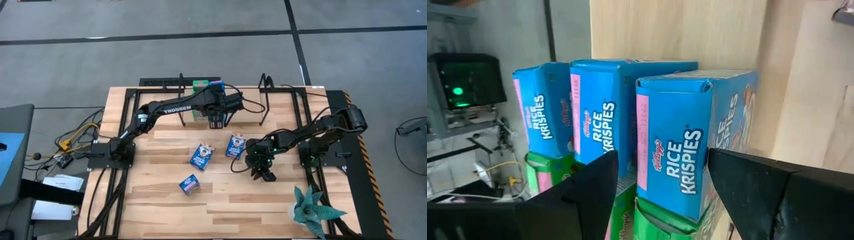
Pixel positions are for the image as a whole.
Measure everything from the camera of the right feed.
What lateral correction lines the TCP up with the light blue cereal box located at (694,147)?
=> Best guess: 0.015 metres right.
